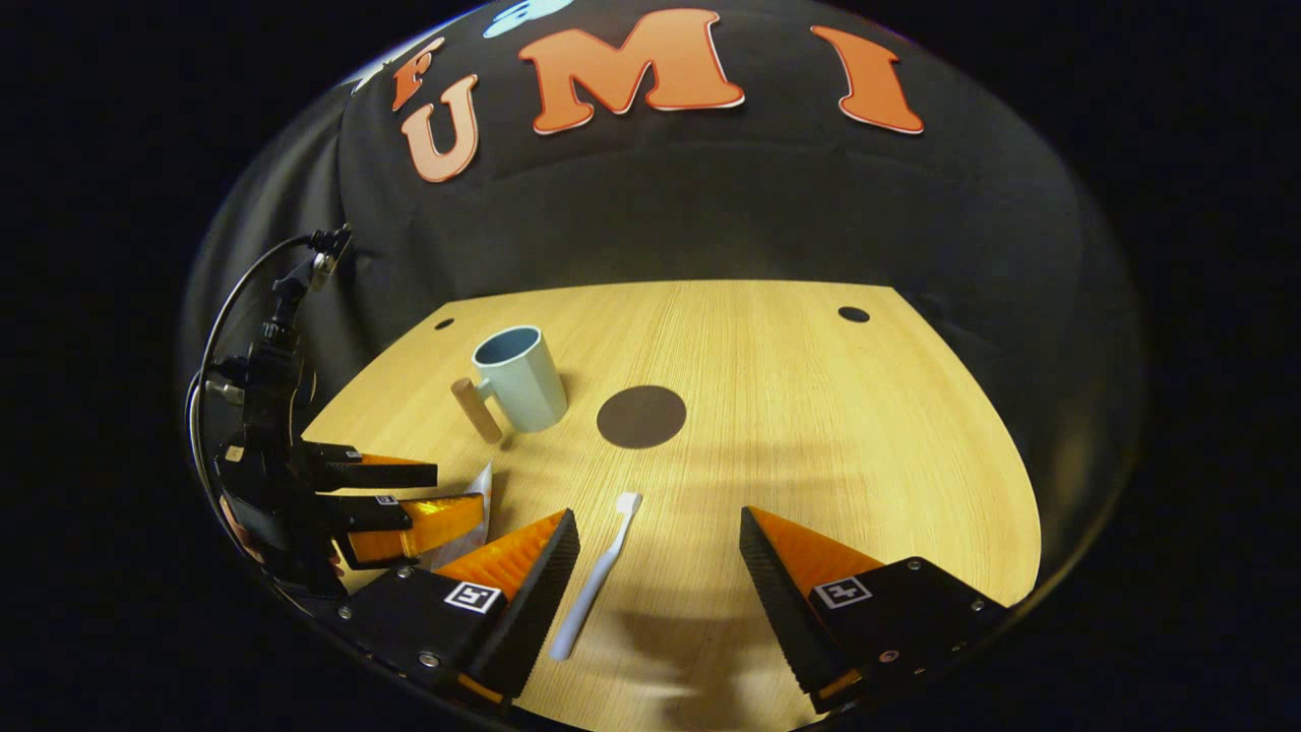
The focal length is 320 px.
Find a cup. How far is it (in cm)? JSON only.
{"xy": [512, 362], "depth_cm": 22.3}
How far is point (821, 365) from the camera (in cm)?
30.9
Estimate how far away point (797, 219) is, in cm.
43.2
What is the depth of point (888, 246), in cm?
40.6
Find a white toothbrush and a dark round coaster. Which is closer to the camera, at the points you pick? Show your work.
White toothbrush: at (630, 499), depth ≈ 20.3 cm
Dark round coaster: at (643, 413), depth ≈ 27.5 cm
Compare the depths: 20.3 < 27.5
Answer: white toothbrush
